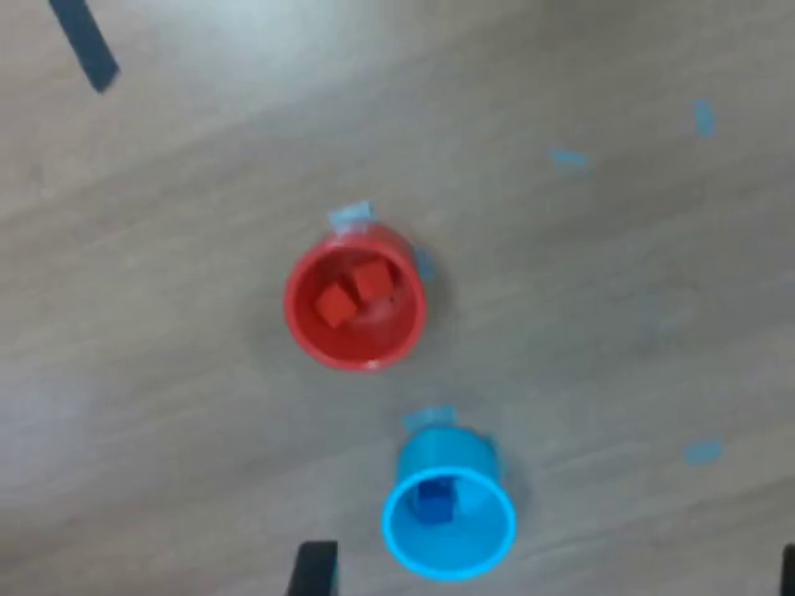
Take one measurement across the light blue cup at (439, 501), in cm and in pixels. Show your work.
Actual span: about 9.4 cm
Opposite edges: (393, 488), (515, 523)
Span in pixels = sqrt((515 - 393)^2 + (523 - 488)^2) = 127 px
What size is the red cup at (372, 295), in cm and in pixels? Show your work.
Actual span: about 9.4 cm
Opposite edges: (287, 319), (421, 282)
Span in pixels = sqrt((421 - 287)^2 + (319 - 282)^2) = 139 px
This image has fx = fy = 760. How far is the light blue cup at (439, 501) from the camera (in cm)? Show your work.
Depth = focal length * actual span / span in pixels = 760 * 9.4 / 127 = 56.3 cm
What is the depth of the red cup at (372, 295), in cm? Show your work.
Depth = focal length * actual span / span in pixels = 760 * 9.4 / 139 = 51.4 cm
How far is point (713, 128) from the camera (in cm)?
52.5
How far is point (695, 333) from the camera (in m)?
0.583
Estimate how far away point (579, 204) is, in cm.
54.8
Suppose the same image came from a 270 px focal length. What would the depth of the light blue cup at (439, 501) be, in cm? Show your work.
Depth = focal length * actual span / span in pixels = 270 * 9.4 / 127 = 20.0 cm
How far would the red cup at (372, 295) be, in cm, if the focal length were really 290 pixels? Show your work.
Depth = focal length * actual span / span in pixels = 290 * 9.4 / 139 = 19.6 cm
